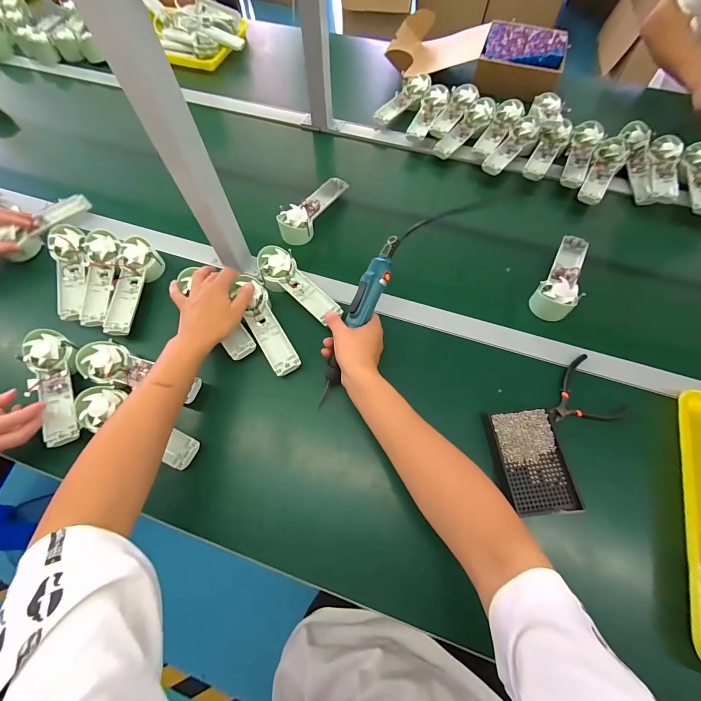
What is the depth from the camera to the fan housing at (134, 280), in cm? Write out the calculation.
Edge pixels: (145, 239), (122, 336)
Physical span across the view ≈ 17.1 cm
Span in the image = √((145 − 122)² + (336 − 239)²) = 100 px
Focal length ≈ 320 px
Depth = focal length × physical span ÷ span in the image = 320 × 17.1 ÷ 100 = 54.7 cm
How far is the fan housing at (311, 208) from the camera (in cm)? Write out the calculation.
Edge pixels: (336, 177), (288, 244)
Physical span across the view ≈ 16.2 cm
Span in the image = √((336 − 288)² + (244 − 177)²) = 82 px
Depth = focal length × physical span ÷ span in the image = 320 × 16.2 ÷ 82 = 63.2 cm
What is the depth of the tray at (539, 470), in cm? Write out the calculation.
Edge pixels: (510, 412), (548, 514)
Physical span across the view ≈ 15.0 cm
Span in the image = √((548 − 510)² + (514 − 412)²) = 109 px
Depth = focal length × physical span ÷ span in the image = 320 × 15.0 ÷ 109 = 44.0 cm
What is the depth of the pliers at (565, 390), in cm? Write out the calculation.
Edge pixels: (549, 410), (625, 410)
Physical span across the view ≈ 11.6 cm
Span in the image = 625 − 549 = 76 px
Depth = focal length × physical span ÷ span in the image = 320 × 11.6 ÷ 76 = 48.8 cm
